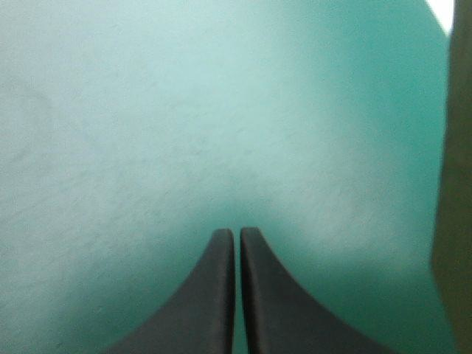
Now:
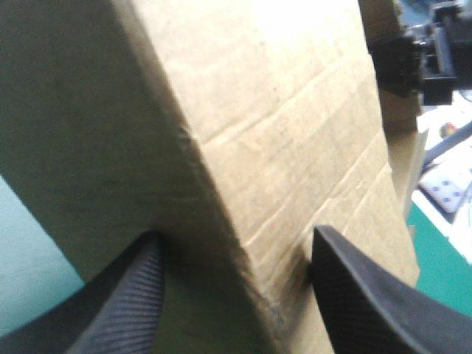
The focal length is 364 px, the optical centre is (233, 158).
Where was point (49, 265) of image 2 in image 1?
[197, 155]
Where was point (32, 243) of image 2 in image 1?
[182, 131]
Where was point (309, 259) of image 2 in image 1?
on the gripper
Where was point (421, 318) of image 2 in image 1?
on the gripper
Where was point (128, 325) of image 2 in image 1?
on the gripper
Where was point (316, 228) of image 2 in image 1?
on the gripper
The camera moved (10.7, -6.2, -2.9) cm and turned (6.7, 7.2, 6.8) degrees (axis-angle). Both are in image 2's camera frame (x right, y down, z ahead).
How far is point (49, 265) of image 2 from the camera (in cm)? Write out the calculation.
Same point in image 1: (197, 155)
Lens distortion: small
With the camera's turn undone = (197, 155) rotated by (-6.7, -7.2, -6.8) degrees = (152, 205)
Parallax in x = 152 - 49 = 103 px
Pixels from centre = 152 - 233 = -81 px
Depth = (focal length × move right - pixels from centre × move ahead) / parallax = (364 × 10.7 - (-81) × (-2.9)) / 103 = (3894.8 - 234.9) / 103 = 3659.9 / 103 = 35.5 cm
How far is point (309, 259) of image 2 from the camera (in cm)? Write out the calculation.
Same point in image 1: it moves with the camera, so can't triangulate
Depth by eye ≈ 13.2 cm
